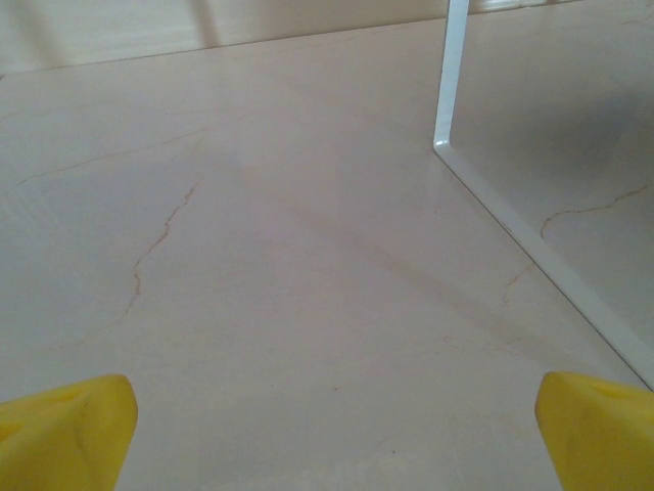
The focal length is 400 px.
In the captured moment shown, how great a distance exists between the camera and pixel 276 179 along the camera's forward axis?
25.4cm

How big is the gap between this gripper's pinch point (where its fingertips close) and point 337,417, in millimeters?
69

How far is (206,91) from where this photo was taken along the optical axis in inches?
13.37

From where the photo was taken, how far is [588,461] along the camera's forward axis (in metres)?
0.077

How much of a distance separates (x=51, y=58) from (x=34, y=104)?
0.073m

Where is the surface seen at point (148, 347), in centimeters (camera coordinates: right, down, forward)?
(-8.1, 4.6, 18.0)

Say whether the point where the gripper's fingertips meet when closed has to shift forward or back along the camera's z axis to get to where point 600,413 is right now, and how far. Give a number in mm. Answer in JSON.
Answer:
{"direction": "back", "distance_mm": 21}

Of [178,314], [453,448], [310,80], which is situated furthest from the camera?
[310,80]

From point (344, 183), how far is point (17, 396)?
191mm

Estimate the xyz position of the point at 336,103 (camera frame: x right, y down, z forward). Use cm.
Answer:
(0.7, -10.9, 31.1)

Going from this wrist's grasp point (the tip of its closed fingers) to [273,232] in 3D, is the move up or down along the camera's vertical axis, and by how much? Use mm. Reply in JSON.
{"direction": "up", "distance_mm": 42}

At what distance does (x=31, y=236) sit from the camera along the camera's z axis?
235mm

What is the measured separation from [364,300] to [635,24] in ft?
1.309

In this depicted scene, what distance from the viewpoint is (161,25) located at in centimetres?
38.2

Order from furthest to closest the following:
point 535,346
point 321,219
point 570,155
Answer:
1. point 570,155
2. point 321,219
3. point 535,346

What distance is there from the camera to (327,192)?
24.3 centimetres

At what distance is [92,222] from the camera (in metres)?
0.239

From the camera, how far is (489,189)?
234 millimetres

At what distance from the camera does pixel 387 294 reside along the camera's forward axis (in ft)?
0.628

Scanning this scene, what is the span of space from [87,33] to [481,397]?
44.4cm

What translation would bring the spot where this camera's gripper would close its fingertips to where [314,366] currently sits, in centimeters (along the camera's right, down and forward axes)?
(-0.7, 1.6, 7.6)

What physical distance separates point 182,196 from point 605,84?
1.058 feet

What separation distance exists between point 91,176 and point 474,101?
0.279 metres

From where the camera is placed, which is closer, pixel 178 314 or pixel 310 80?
pixel 178 314

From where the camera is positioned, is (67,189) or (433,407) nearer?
(433,407)

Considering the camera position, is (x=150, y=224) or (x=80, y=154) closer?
(x=150, y=224)

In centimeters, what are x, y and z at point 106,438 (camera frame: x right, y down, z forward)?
(-4.7, 4.1, 8.4)
